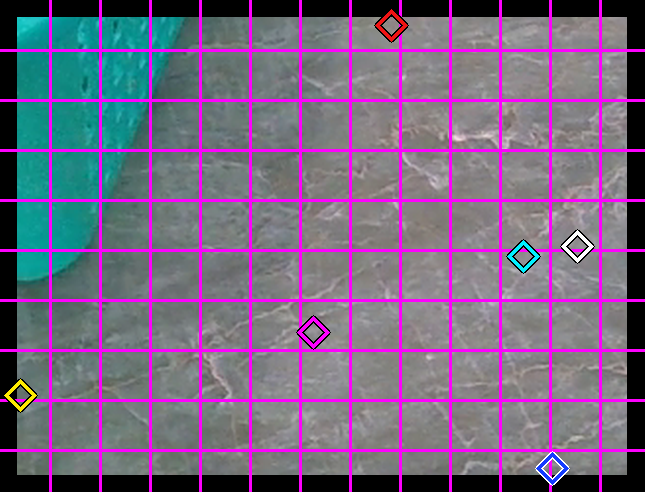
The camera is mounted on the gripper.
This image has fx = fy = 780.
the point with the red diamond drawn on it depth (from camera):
0.269 meters
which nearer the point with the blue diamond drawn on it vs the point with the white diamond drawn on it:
The point with the blue diamond drawn on it
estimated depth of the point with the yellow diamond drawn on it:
0.189 meters
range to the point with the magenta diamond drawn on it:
0.197 meters
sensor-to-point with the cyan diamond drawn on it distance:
0.209 meters
